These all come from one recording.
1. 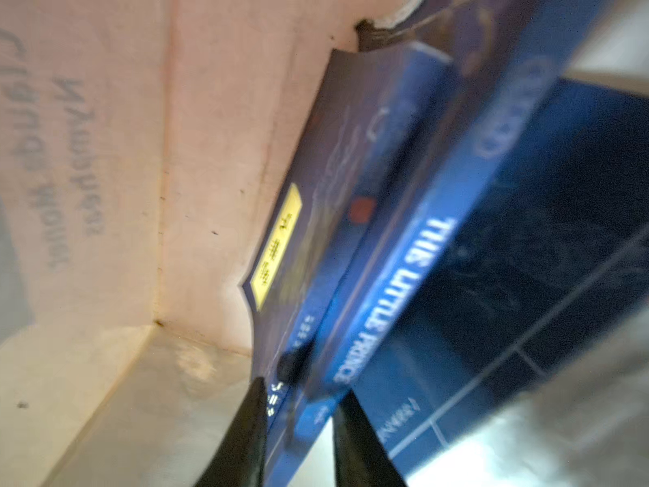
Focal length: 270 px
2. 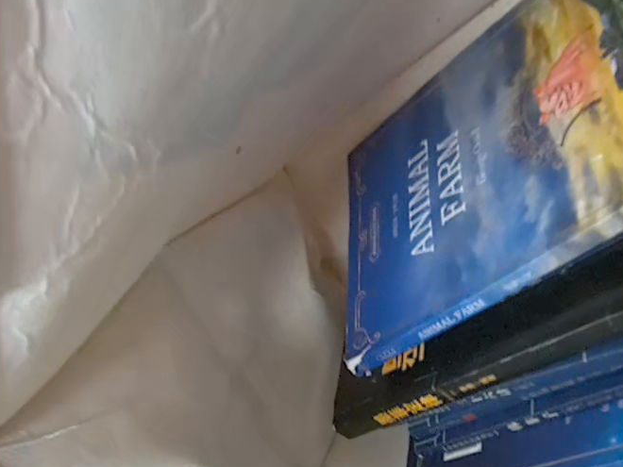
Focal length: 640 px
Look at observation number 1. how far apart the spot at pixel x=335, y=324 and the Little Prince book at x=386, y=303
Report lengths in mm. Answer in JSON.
{"estimate_mm": 16}
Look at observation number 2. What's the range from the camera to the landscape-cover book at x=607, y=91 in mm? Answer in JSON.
{"estimate_mm": 254}
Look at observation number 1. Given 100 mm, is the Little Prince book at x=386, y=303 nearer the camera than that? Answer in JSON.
{"estimate": true}
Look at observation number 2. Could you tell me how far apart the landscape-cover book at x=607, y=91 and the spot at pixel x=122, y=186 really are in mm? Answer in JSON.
{"estimate_mm": 182}
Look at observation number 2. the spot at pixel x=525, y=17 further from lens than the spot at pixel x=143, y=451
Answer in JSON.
{"estimate": true}
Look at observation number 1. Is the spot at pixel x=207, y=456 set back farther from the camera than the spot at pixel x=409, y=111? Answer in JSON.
{"estimate": true}
